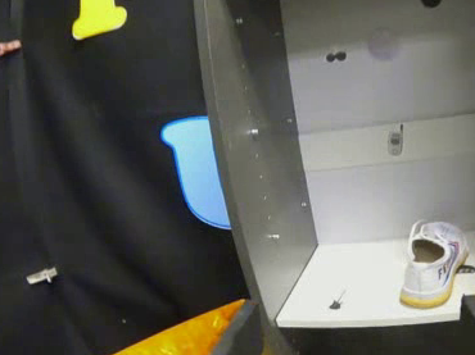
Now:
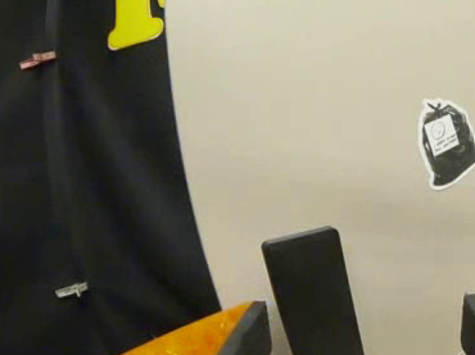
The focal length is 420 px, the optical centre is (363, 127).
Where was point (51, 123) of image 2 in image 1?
[18, 113]
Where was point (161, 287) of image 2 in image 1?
[129, 271]
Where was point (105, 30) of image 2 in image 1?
[70, 19]
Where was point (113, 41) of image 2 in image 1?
[77, 31]
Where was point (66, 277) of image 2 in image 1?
[35, 263]
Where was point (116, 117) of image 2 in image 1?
[80, 105]
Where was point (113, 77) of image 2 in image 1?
[78, 66]
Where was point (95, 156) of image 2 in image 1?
[61, 144]
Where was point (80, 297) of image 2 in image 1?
[50, 283]
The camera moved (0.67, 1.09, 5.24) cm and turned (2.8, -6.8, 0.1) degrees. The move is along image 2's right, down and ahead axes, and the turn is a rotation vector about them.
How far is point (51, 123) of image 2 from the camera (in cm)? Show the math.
In image 1: (18, 113)
Lens distortion: too large to triangulate
Depth by eye ~ 81.2 cm
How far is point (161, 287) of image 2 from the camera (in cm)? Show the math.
In image 1: (129, 271)
Lens distortion: too large to triangulate
Depth by eye ~ 81.0 cm
